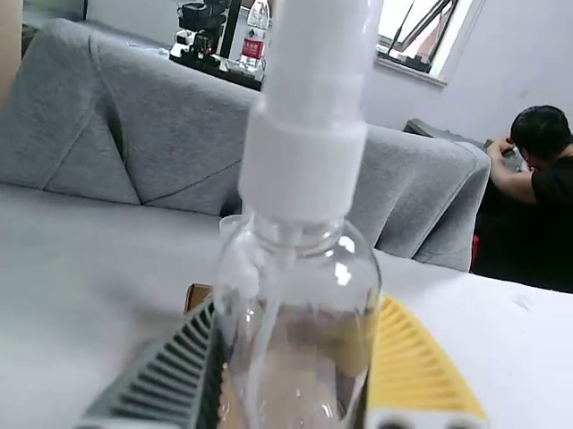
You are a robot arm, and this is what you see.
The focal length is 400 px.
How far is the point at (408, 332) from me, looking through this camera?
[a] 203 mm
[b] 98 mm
b
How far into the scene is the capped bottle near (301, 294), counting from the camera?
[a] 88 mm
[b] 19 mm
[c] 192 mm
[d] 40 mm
a
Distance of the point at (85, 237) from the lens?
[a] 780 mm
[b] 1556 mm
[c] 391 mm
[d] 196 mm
c
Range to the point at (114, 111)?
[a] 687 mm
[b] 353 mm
b
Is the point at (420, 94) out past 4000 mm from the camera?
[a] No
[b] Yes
a
